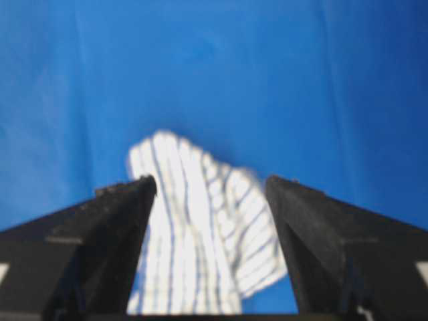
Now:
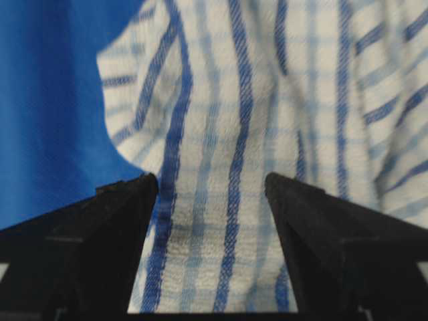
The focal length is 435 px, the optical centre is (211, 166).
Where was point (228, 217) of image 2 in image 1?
[169, 285]
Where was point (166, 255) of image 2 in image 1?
[144, 303]
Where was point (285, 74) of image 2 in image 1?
[189, 224]
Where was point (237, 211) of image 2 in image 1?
[173, 282]
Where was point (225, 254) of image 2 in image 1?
[169, 301]
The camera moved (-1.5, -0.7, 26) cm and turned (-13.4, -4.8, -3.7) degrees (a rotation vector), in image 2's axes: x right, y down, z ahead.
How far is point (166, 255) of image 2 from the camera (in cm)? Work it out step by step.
Same point in image 1: (144, 303)
Lens distortion: small
With the camera's turn undone = (144, 303) rotated by (13.4, 4.8, 3.7) degrees = (178, 193)
Disparity in y = 193 - 255 = -62 px
Pixels from centre = 193 - 166 = 27 px
Depth = (focal length * move down - pixels from centre * move ahead) / disparity = (435 * (-0.7) - 27 * 26) / (-62) = (-304.5 - 702) / (-62) = -1006.5 / (-62) = 16.2 cm
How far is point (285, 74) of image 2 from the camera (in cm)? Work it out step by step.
Same point in image 1: (189, 224)
Lens distortion: small
With the camera's turn undone = (189, 224) rotated by (13.4, 4.8, 3.7) degrees = (225, 121)
Disparity in x = 225 - 285 = -60 px
Pixels from centre = 225 - 211 = 14 px
Depth = (focal length * move right - pixels from centre * move ahead) / disparity = (435 * (-1.5) - 14 * 26) / (-60) = (-652.5 - 364) / (-60) = -1016.5 / (-60) = 16.9 cm
